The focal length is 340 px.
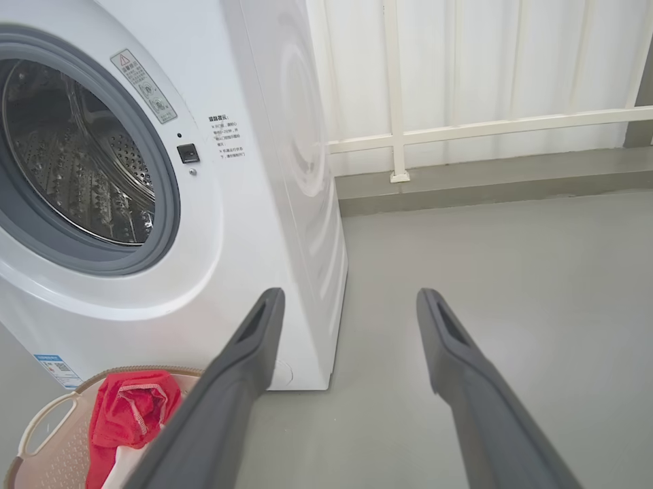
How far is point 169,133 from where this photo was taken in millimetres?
423

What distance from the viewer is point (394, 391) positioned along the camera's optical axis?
61.7 cm

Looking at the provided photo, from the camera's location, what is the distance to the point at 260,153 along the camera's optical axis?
403 mm

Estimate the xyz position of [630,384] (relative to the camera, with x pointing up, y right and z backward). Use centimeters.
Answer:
(-24.6, 53.5, -53.1)

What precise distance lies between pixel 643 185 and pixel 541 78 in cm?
52.4

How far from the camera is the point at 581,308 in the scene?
0.707m

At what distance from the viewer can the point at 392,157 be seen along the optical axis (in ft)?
4.741

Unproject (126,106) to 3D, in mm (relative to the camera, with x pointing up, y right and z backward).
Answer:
(163, -237, -411)

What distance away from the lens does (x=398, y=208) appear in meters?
1.306

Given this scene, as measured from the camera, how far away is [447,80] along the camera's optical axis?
4.098ft

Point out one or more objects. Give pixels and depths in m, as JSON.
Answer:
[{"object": "white railing", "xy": [392, 102], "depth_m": 1.246}]

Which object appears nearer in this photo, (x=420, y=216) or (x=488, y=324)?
(x=488, y=324)

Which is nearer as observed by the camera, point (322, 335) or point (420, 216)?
point (322, 335)

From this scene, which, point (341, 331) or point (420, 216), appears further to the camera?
point (420, 216)

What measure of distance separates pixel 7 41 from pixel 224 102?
271mm

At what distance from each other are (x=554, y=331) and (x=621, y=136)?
3.661 ft

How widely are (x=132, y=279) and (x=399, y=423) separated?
1.696 feet

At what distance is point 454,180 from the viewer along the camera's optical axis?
4.233ft
